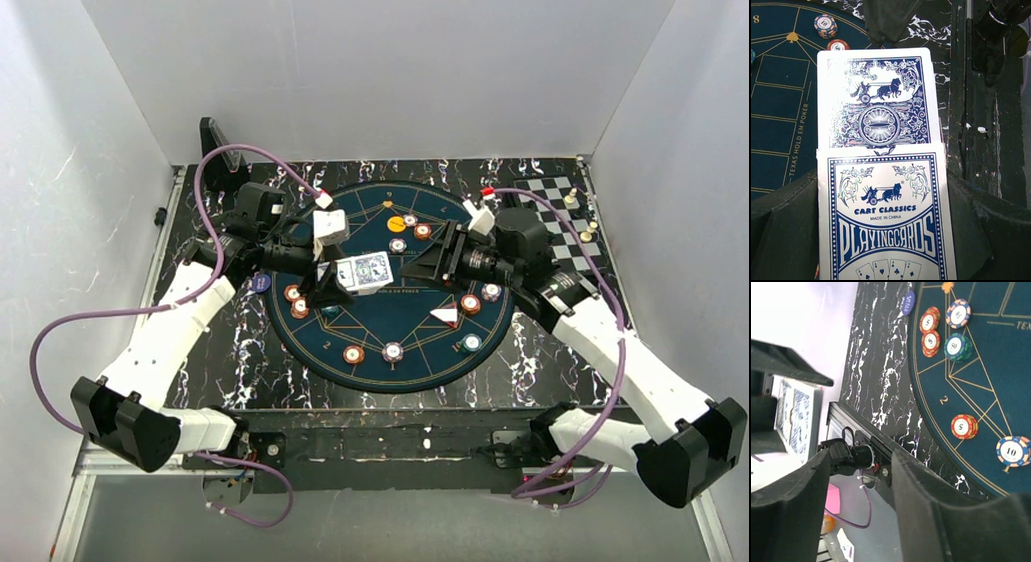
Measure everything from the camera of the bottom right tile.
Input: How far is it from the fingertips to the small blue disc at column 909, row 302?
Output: It's 436 mm.
